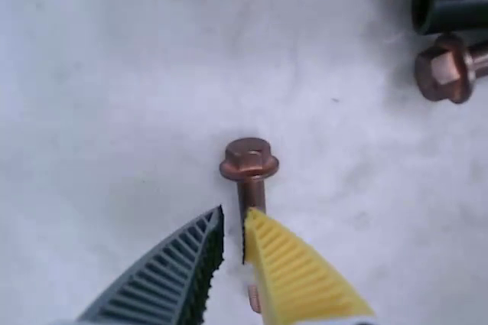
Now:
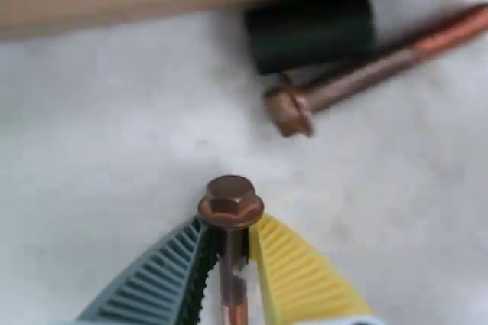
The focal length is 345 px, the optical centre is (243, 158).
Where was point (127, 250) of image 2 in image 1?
[171, 196]
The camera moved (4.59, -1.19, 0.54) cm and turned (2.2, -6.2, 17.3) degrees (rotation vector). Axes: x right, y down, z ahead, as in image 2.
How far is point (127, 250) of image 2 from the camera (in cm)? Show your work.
In image 1: (171, 196)
Lens distortion: small
Without the rotation = (171, 196) rotated by (-2.2, 6.2, -17.3) degrees = (225, 223)
Shift in x = 225 - 127 = 98 px
Pixels from centre = 225 - 243 = -18 px
Depth = (focal length * move right - pixels from centre * move ahead) / shift = (345 * 4.59 - (-18) * 0.54) / 98 = (1583.55 - (-9.72)) / 98 = 1593.27 / 98 = 16.3 cm
